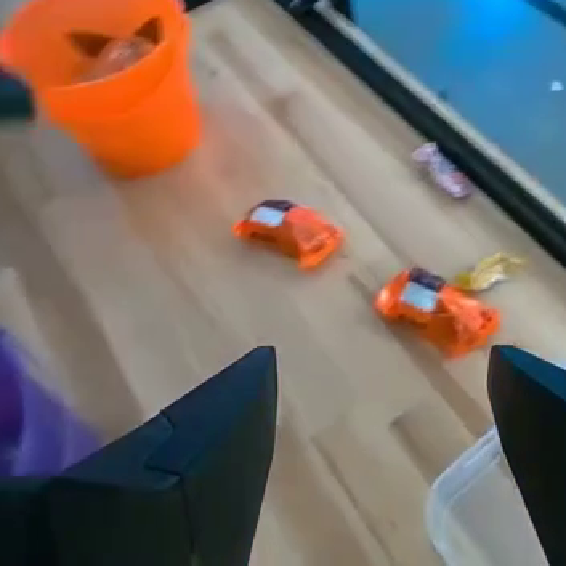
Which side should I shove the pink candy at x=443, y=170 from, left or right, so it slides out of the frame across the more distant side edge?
Right
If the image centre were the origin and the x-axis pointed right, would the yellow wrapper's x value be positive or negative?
Positive
